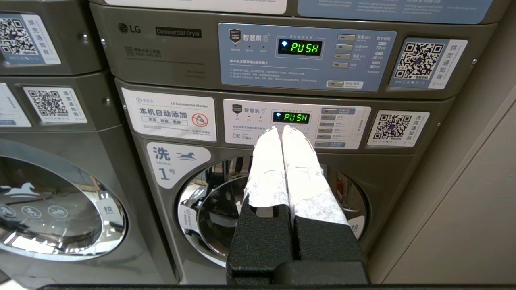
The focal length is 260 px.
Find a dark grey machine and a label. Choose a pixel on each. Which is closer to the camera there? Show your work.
Dark grey machine: at (357, 81), depth ~ 45.8 cm
Label: at (398, 127), depth ~ 52.8 cm
Depths: 45.8 < 52.8
Closer: dark grey machine
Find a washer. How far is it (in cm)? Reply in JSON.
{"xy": [81, 232], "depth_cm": 84.6}
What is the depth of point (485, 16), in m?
0.397
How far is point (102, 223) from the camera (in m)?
0.807
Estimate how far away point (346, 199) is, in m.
0.681
